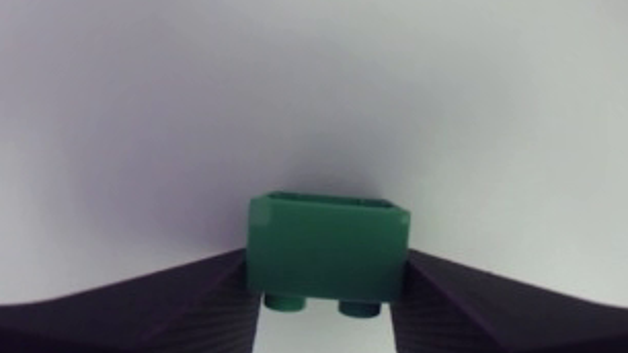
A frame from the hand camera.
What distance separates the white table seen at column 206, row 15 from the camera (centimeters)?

12.6 centimeters.

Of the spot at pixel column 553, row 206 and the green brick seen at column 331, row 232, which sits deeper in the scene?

The spot at pixel column 553, row 206.

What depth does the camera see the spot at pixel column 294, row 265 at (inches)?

3.5 inches.

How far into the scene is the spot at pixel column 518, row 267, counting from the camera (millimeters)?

122 millimeters.

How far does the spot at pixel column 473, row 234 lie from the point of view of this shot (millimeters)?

123 millimeters.

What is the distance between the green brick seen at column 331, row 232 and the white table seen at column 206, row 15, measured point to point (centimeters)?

7.6 centimeters.

